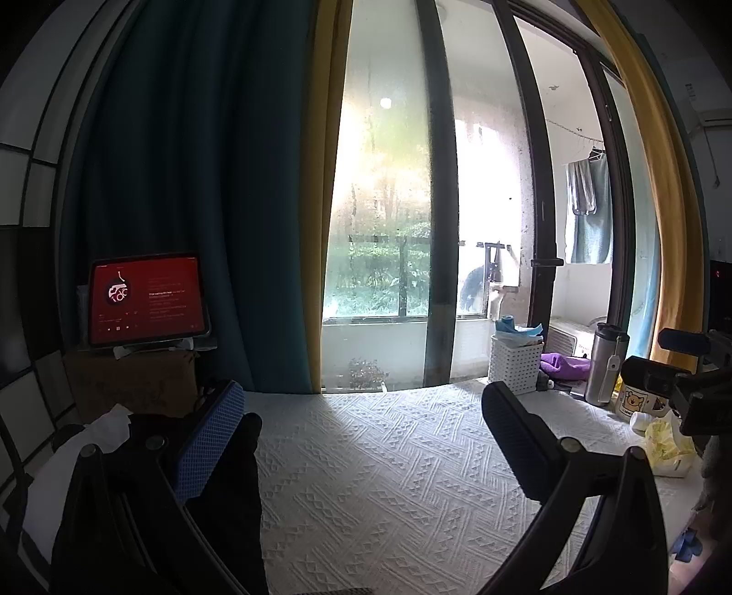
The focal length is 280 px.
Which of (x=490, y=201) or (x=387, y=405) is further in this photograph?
(x=490, y=201)

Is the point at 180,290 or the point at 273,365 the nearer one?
the point at 180,290

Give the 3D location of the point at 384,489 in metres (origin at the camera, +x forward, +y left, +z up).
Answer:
(0.307, -0.029, -0.239)

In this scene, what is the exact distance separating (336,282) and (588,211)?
5.960 feet

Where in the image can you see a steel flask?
(605, 361)

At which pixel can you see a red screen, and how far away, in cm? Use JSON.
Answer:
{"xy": [147, 297], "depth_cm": 40.9}

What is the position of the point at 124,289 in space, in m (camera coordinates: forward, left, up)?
(0.386, 0.445, 0.028)

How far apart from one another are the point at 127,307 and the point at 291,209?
0.358m

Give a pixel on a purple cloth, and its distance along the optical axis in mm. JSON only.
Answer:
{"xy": [564, 363], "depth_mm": 512}

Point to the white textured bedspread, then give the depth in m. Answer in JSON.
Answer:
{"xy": [389, 479], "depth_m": 0.325}

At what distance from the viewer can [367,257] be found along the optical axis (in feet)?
2.032

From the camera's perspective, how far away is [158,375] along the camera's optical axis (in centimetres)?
37.8

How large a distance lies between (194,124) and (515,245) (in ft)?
2.612

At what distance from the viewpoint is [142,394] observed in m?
0.365

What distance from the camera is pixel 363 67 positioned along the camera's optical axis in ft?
1.674

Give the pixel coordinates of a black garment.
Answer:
(229,511)

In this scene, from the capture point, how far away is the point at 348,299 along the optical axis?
631 millimetres

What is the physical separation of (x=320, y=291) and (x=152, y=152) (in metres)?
0.458

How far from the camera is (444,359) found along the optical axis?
2.271ft

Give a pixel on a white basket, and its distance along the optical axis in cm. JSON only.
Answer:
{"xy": [514, 365], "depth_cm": 51.6}

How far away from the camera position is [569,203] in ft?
4.884

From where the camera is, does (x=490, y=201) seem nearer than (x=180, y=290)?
No

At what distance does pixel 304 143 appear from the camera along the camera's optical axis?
39.7 cm
